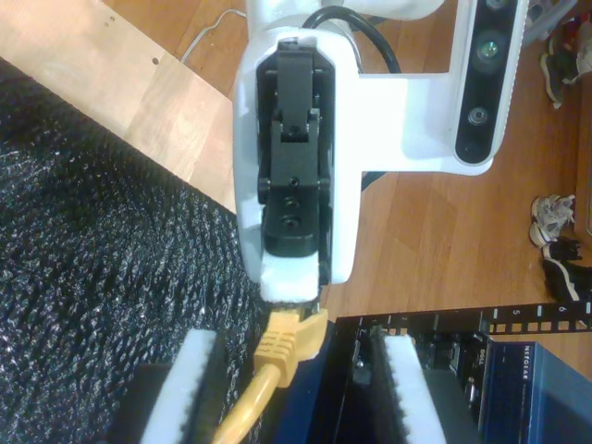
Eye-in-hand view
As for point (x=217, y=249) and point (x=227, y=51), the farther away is point (x=227, y=51).
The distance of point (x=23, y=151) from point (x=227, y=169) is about 307mm.
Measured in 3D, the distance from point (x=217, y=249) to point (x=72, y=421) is 195mm.
